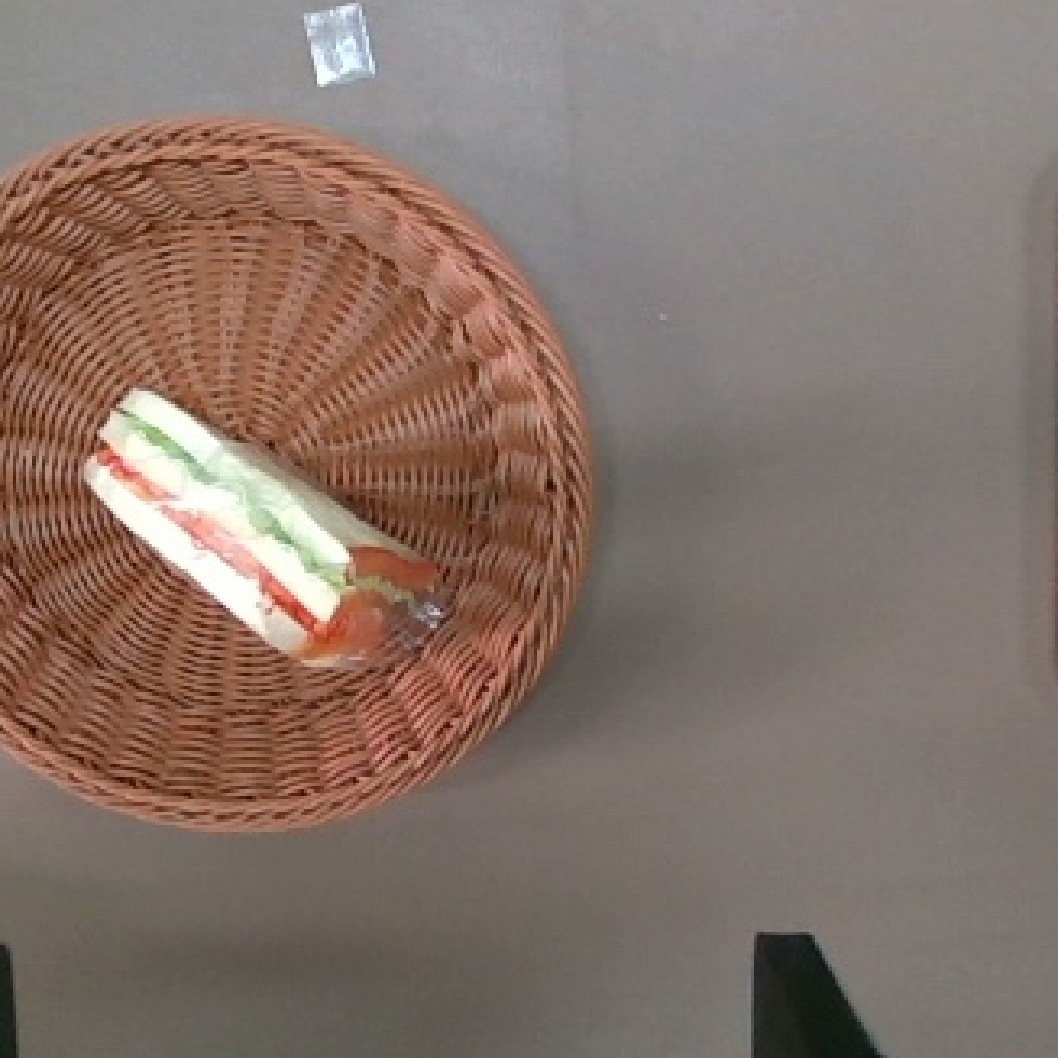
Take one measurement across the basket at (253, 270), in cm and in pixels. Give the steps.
Actual span ≈ 28.8 cm
Edge pixels: (224, 121), (224, 826)
Apparent span = 826 − 121 = 705 px
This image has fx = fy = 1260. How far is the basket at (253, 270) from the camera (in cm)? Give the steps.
Distance from the camera = focal length × actual span / apparent span = 1260 × 28.8 / 705 = 51.5 cm
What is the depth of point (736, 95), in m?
0.52
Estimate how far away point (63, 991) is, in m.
0.61
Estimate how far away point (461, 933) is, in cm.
60.5
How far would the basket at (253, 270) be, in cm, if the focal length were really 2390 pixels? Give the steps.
Distance from the camera = focal length × actual span / apparent span = 2390 × 28.8 / 705 = 97.6 cm
